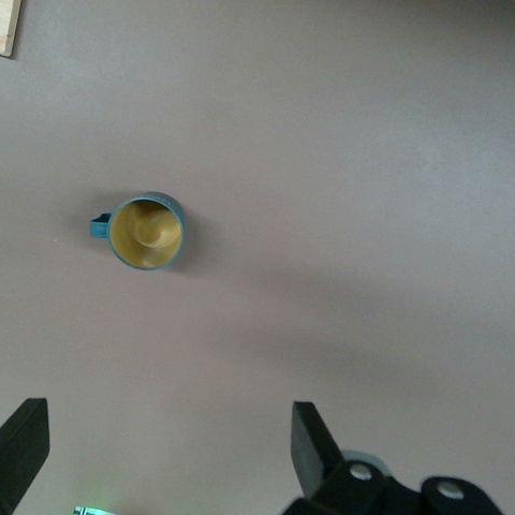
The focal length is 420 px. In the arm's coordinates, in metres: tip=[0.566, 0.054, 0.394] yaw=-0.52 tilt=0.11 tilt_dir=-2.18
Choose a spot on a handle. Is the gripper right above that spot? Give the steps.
Handle: pixel (99, 224)
Spot straight below the gripper: (192, 237)
Error right in the picture ≈ -0.101 m
Error up in the picture ≈ 0.030 m
Picture right, in the arm's axes = (cos(yaw), sin(yaw)) = (cos(-0.52), sin(-0.52)) = (0.868, -0.497)
Picture up, in the arm's axes = (-sin(yaw), cos(yaw)) = (0.497, 0.868)
Move = error right · picture right + error up · picture up = -0.101 · (0.868, -0.497) + 0.030 · (0.497, 0.868) = (-0.073, 0.076) m
Goal = tip + move = (0.566, 0.054) + (-0.073, 0.076) = (0.493, 0.130) m
Distance to move = √((-0.073)² + 0.076²) = 0.105 m
Lined up (within 0.02 m)? 0.105 ≥ 0.02, so no
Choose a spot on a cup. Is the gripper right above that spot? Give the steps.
Cup: pixel (142, 231)
Spot straight below the gripper: (192, 237)
Error right in the picture ≈ -0.065 m
Error up in the picture ≈ 0.009 m
Picture right, in the arm's axes = (cos(yaw), sin(yaw)) = (cos(-0.52), sin(-0.52)) = (0.868, -0.497)
Picture up, in the arm's axes = (-sin(yaw), cos(yaw)) = (0.497, 0.868)
Move = error right · picture right + error up · picture up = -0.065 · (0.868, -0.497) + 0.009 · (0.497, 0.868) = (-0.052, 0.040) m
Goal = tip + move = (0.566, 0.054) + (-0.052, 0.040) = (0.514, 0.094) m
Distance to move = √((-0.052)² + 0.040²) = 0.066 m
Lined up (within 0.02 m)? 0.066 ≥ 0.02, so no
